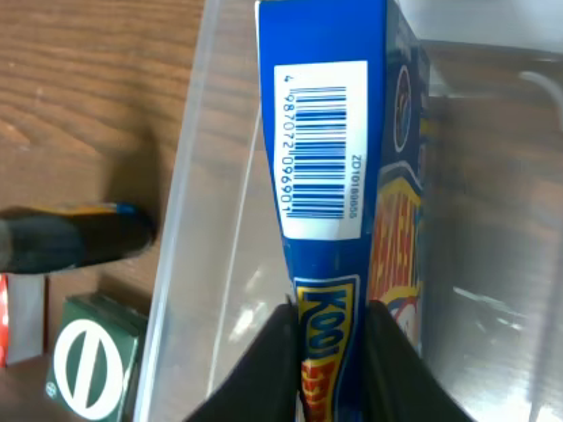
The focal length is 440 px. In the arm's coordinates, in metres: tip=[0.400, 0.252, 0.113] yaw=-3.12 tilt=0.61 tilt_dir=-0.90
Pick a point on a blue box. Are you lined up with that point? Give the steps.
Blue box: pixel (343, 67)
Going straight down, the gripper lands at: (328, 337)
Offset right in the image ≈ 0.008 m
Offset up in the image ≈ 0.055 m
Image right, in the arm's axes = (cos(yaw), sin(yaw)) = (cos(-3.12), sin(-3.12)) = (-1.000, -0.022)
Image up, in the arm's axes = (-sin(yaw), cos(yaw)) = (0.022, -1.000)
Move = offset right × image right + offset up × image up = 0.008 × (-1.000, -0.022) + 0.055 × (0.022, -1.000) = (-0.007, -0.055) m
Goal = tip + move = (0.400, 0.252) + (-0.007, -0.055) = (0.393, 0.197) m
Distance to move = √((-0.007)² + (-0.055)²) = 0.055 m
Lined up (within 0.02 m)? 0.055 ≥ 0.02, so no
